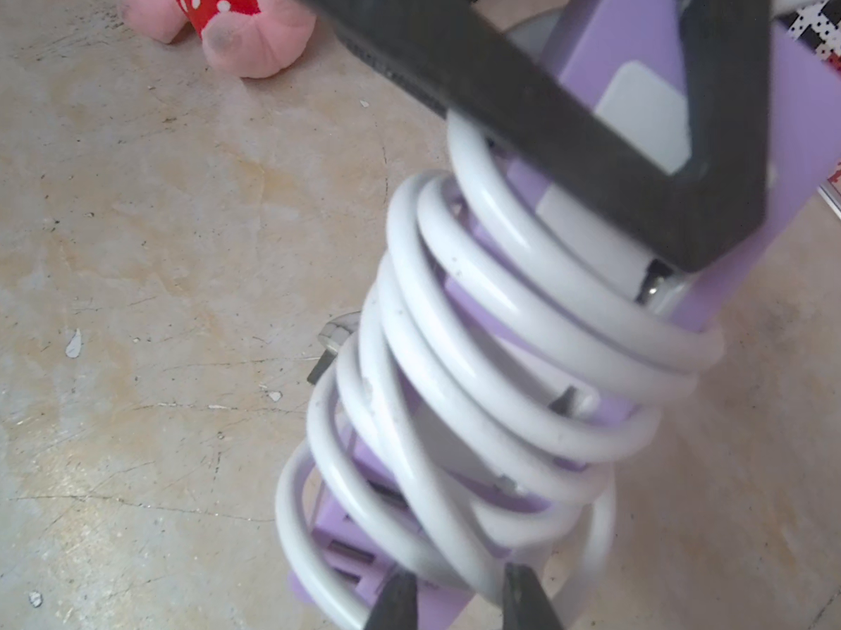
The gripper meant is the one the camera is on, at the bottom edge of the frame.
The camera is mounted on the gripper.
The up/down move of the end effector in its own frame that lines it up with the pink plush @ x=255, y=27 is 0.123 m up.
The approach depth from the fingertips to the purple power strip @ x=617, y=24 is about 0.020 m.
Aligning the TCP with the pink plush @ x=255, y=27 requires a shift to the left.
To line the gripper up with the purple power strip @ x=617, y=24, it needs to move 0.023 m to the right.
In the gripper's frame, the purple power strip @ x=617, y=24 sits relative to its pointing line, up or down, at 0.096 m up.
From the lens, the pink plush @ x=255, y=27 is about 0.324 m away.
